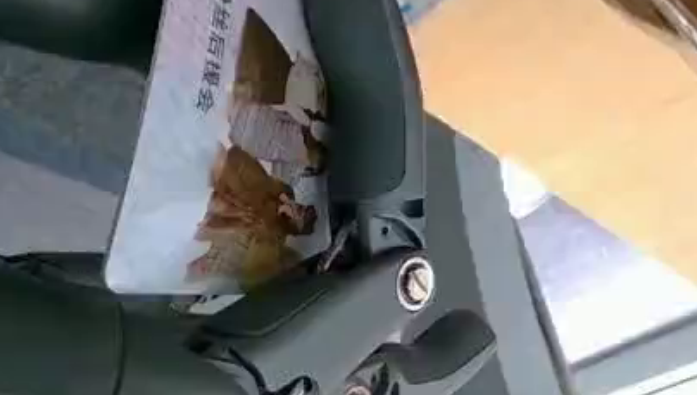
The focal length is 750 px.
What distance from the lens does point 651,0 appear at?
11.7 centimetres

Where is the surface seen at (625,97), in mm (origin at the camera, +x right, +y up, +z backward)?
(120, 43, -318)

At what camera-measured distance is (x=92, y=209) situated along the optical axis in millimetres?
1743

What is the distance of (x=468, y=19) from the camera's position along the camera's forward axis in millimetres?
258

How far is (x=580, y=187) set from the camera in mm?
383

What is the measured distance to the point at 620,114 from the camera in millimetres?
328

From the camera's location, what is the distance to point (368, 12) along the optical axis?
0.440ft

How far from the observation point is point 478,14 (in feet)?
0.840

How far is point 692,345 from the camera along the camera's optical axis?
3371 millimetres

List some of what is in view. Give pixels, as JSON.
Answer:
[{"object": "card", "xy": [221, 68]}]
